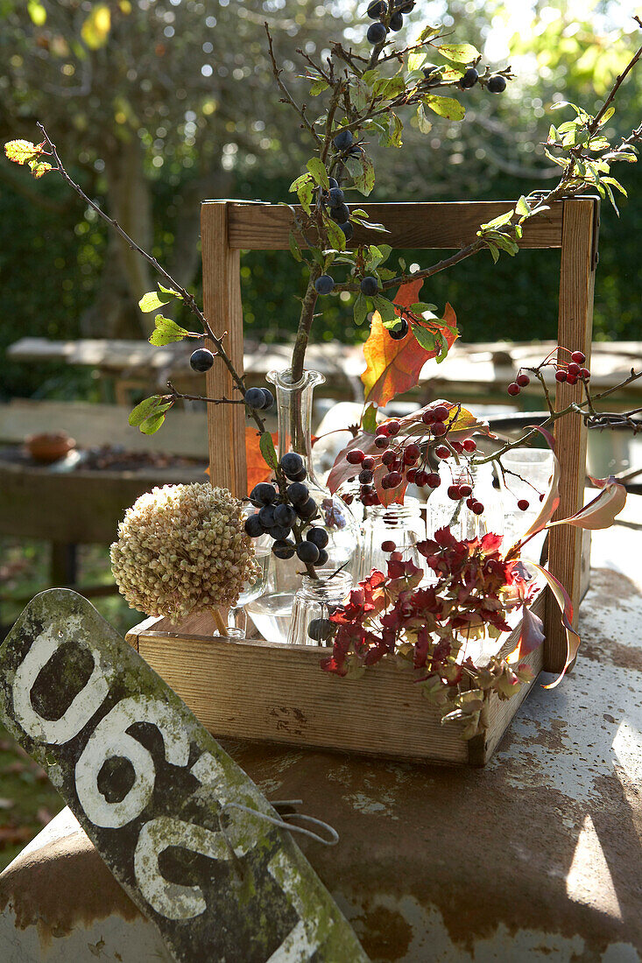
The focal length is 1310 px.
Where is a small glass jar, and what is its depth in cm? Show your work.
Position in the image: (460, 508)
Opposite edges: (462, 461), (468, 538)
Span in the image = √((468 − 462)² + (538 − 461)²) = 77 px
True span ≈ 5.5 cm
Distance = focal length × true span ÷ span in the image = 1310 × 5.5 ÷ 77 = 93.6 cm
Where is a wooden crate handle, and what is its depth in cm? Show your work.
Position in the image: (412, 232)
Opposite edges: (204, 248), (582, 425)
Span in the image = √((582 − 204)² + (425 − 248)²) = 417 px
True span ≈ 30.0 cm
Distance = focal length × true span ÷ span in the image = 1310 × 30.0 ÷ 417 = 94.2 cm
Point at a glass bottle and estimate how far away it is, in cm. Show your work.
Position in the image: (326, 517)
Opposite edges: (285, 641), (308, 371)
Span in the image = √((308 − 285)² + (641 − 371)²) = 271 px
True span ≈ 18.8 cm
Distance = focal length × true span ÷ span in the image = 1310 × 18.8 ÷ 271 = 90.9 cm
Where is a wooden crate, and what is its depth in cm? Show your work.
Position in the image: (286, 671)
Opposite edges: (306, 744), (440, 205)
Span in the image = √((440 − 306)² + (744 − 205)²) = 555 px
True span ≈ 37.2 cm
Distance = focal length × true span ÷ span in the image = 1310 × 37.2 ÷ 555 = 87.8 cm
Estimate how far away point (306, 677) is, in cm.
83.8
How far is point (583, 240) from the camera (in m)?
0.89
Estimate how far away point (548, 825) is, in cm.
79.0
